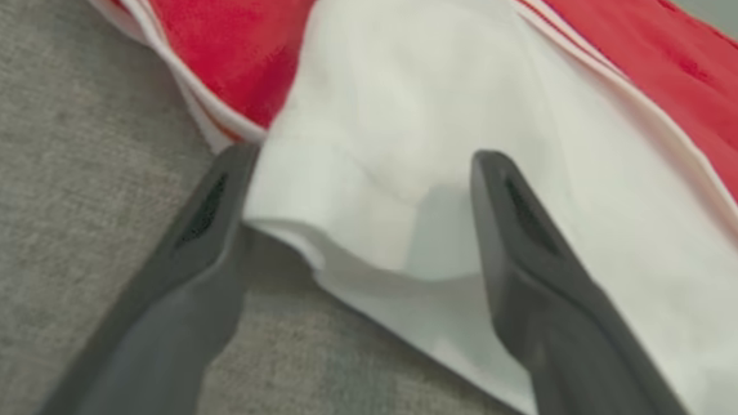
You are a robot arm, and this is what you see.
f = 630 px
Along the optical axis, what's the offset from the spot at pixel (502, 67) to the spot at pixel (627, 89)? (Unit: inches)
Around 1.2 inches deeper.

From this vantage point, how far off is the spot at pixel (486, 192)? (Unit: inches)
Close to 3.7 inches.

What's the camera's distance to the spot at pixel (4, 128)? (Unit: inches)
The depth is 3.7 inches.

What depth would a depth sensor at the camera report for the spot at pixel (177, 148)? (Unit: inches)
Looks like 4.2 inches.

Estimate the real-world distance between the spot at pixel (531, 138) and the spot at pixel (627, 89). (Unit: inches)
Around 2.0 inches, point to point.

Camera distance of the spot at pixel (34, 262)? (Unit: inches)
Looks like 3.5 inches.

